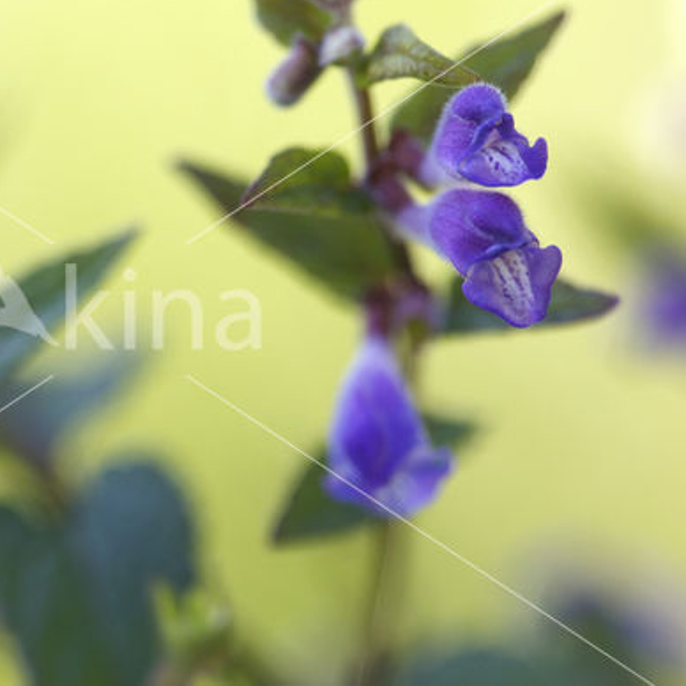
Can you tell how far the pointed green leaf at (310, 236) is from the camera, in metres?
0.165 m

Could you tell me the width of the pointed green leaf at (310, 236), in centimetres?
1.0 cm

